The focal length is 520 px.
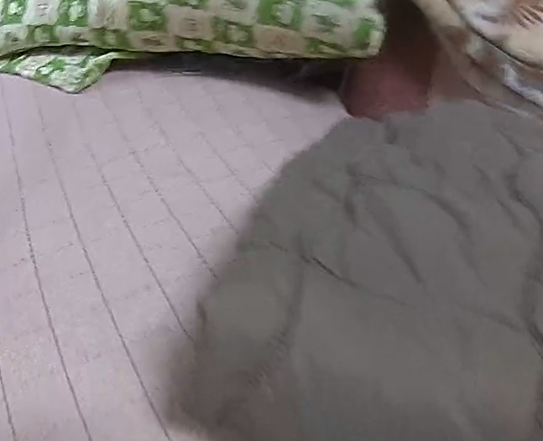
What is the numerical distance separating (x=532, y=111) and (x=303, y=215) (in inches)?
16.10

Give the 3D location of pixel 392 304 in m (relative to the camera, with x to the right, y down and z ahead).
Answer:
(0.043, 0.029, 0.180)

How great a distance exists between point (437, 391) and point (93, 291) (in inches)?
8.50

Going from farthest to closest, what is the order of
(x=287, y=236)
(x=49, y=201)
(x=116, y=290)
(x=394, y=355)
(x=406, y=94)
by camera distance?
1. (x=406, y=94)
2. (x=49, y=201)
3. (x=116, y=290)
4. (x=287, y=236)
5. (x=394, y=355)

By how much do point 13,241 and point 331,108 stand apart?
1.283ft

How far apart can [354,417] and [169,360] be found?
123 millimetres

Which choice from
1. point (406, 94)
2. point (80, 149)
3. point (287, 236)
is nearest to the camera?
point (287, 236)

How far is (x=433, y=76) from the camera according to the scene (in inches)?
22.26

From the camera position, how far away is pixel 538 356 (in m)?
0.17

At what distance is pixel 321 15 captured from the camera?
0.48 m

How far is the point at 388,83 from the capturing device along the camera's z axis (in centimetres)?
58.7

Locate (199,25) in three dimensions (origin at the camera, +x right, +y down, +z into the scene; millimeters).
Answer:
(-73, -213, 526)

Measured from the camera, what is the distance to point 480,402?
0.530ft

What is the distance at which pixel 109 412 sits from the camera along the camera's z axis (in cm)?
23.0

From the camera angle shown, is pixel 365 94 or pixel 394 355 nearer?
pixel 394 355

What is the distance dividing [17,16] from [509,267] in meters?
0.61

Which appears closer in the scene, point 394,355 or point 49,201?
point 394,355

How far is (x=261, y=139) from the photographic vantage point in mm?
498

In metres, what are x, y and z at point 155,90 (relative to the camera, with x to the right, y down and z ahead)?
(-0.126, -0.151, 0.563)

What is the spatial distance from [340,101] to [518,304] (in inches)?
19.32

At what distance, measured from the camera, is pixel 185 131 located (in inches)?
19.41

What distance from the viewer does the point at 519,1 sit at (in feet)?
1.71

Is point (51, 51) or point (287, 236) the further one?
point (51, 51)
